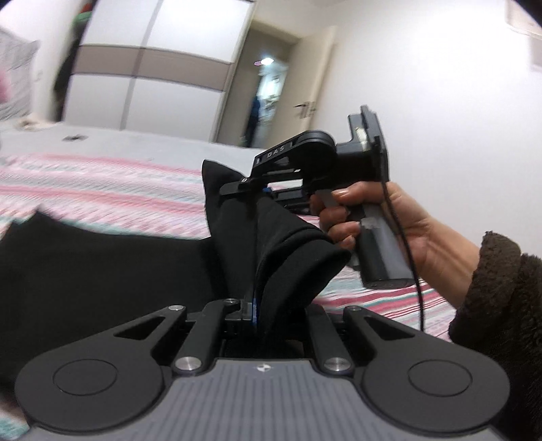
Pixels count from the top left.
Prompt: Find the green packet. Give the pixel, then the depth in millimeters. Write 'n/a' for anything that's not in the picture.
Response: n/a

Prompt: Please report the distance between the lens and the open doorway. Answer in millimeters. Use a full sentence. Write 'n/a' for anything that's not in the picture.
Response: The distance from the camera to the open doorway comes out to 4071 millimetres.

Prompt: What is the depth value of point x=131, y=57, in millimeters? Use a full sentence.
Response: Point x=131, y=57 has a depth from the camera of 1656 millimetres.

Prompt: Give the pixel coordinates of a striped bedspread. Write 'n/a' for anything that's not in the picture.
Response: x=102, y=193

